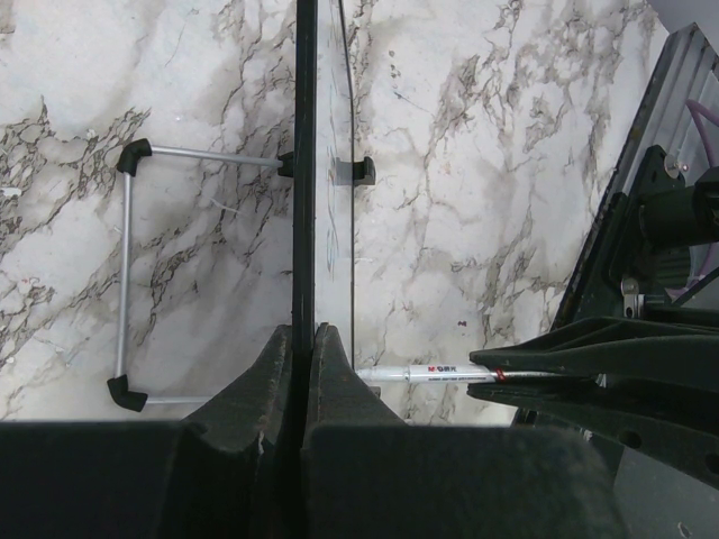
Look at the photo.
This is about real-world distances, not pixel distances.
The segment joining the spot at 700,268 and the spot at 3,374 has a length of 70 cm.
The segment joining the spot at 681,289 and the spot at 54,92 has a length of 64 cm.
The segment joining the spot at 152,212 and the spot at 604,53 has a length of 53 cm.
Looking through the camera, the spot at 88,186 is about 27 cm away.
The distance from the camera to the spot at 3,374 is 24 cm.
